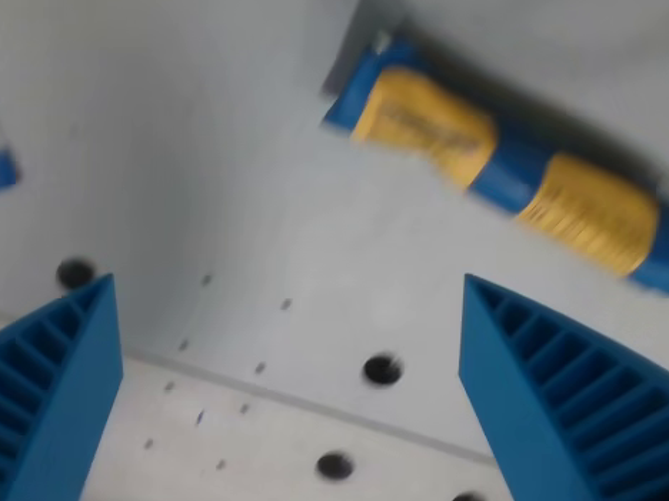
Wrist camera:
How far does the spot at (648,346) lie from the point of view of this shot? In centimeters, please. A rough figure will do.
=> 39 centimeters
What's the camera depth reading for the spot at (130,454)? In centimeters, please. A rough figure will do.
=> 41 centimeters
What's the distance to the spot at (177,134) from the camera position? In centimeters, please. A rough figure will do.
=> 34 centimeters
How far into the scene is the spot at (266,82), counting from the camera? In centimeters, please. A rough figure will do.
=> 33 centimeters
